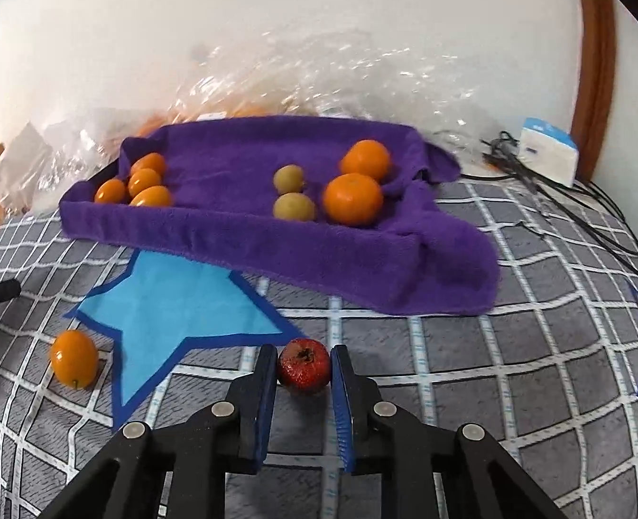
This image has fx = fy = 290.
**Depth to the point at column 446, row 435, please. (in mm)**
The depth is 67 millimetres.

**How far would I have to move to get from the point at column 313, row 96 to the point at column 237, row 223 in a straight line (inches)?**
Around 10.8 inches.

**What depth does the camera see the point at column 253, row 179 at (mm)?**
Maybe 260 millimetres.

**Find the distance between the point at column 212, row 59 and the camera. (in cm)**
34.5 centimetres, roughly.

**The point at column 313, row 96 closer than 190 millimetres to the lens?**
nope

